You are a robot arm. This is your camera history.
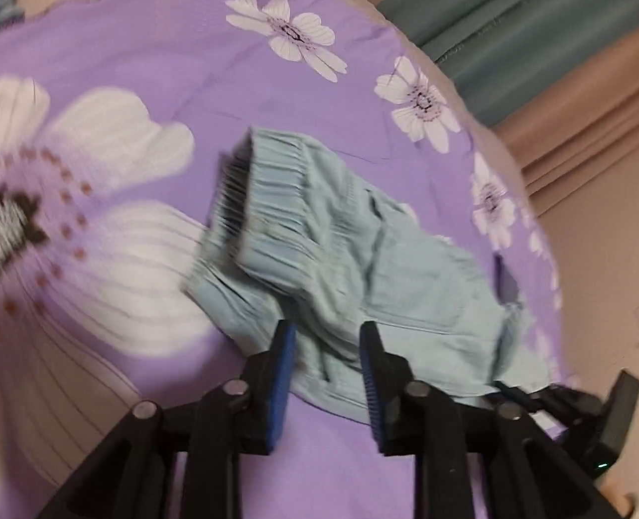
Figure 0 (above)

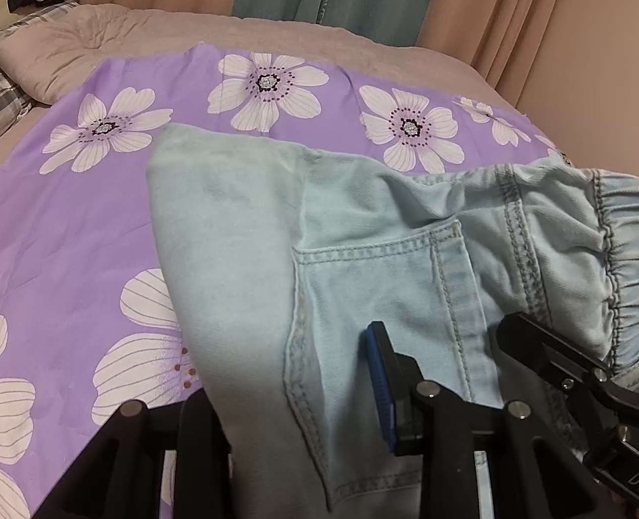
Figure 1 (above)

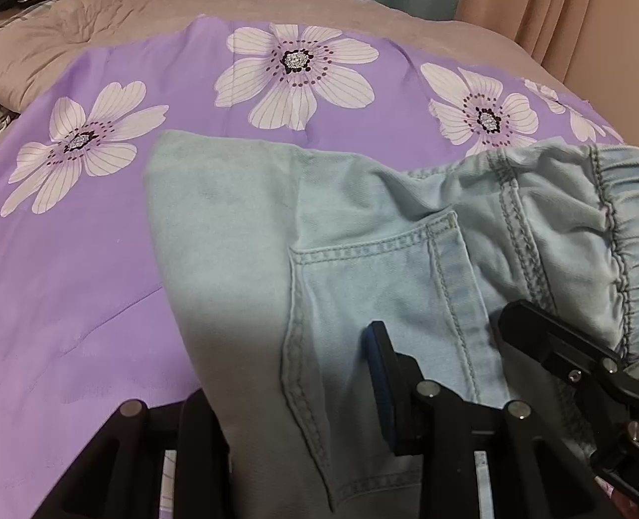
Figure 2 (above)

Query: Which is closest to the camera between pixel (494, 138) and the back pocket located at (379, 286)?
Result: back pocket located at (379, 286)
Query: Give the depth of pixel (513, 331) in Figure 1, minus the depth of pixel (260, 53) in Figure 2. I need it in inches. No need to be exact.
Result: -9
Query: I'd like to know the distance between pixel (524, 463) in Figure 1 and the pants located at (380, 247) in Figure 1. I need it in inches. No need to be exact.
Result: 4
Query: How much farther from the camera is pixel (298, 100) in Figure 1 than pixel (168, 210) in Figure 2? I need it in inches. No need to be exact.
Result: 15
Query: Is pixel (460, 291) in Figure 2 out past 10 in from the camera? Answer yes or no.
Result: No.
